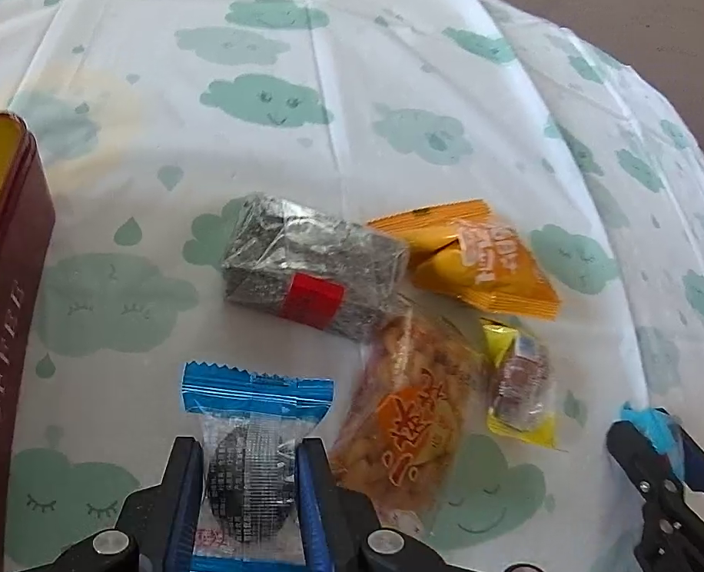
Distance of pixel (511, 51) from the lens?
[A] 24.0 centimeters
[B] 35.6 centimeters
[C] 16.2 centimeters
B
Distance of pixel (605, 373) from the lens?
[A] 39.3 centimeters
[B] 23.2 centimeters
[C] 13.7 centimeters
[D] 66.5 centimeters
B
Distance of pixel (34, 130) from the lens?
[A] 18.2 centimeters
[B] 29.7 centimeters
A
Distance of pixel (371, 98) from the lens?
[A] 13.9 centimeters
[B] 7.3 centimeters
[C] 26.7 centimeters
C
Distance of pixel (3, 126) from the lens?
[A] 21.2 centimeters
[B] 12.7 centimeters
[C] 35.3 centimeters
B
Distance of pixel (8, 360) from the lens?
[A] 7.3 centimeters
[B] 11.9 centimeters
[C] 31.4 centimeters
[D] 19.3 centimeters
B
